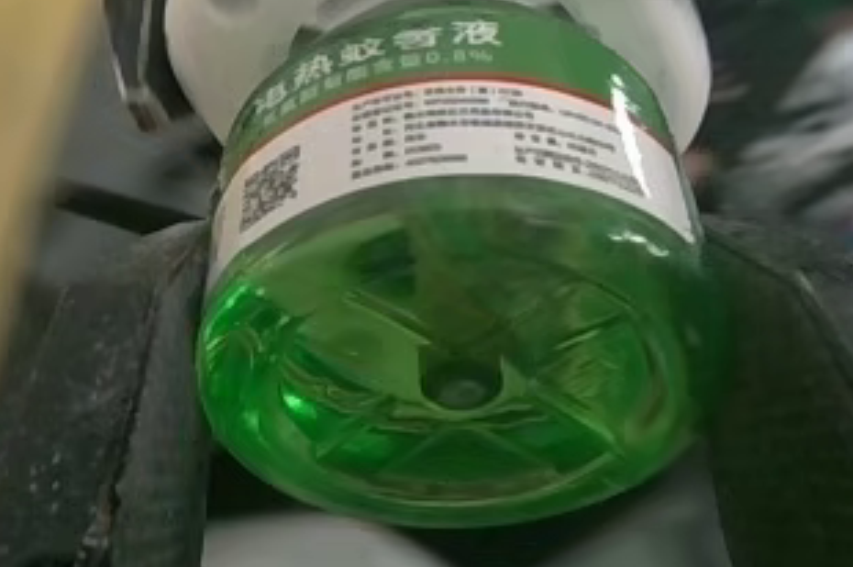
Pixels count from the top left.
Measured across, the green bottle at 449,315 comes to 3.6 centimeters.
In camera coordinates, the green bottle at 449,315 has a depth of 8.3 centimeters.
